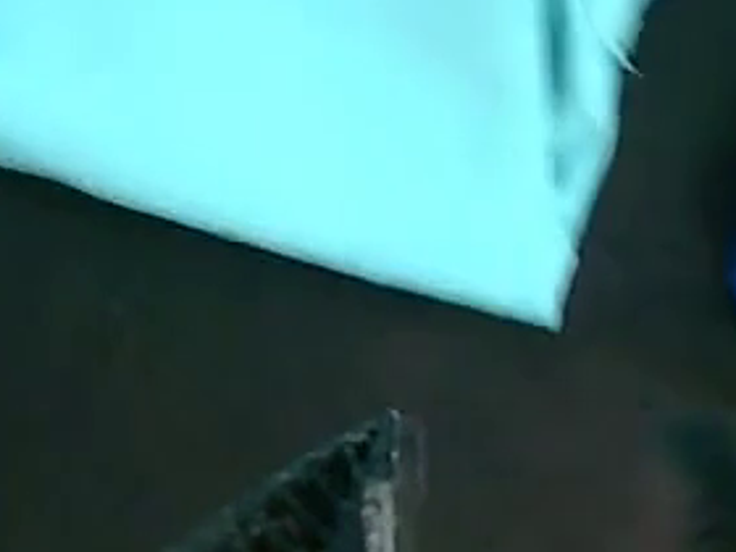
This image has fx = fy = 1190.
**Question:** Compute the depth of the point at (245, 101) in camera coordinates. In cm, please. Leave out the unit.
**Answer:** 21.0

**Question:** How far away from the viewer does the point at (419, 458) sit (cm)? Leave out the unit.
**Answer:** 24.5

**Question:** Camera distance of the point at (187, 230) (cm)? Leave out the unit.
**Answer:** 23.2

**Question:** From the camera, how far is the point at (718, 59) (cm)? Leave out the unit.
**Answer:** 21.6

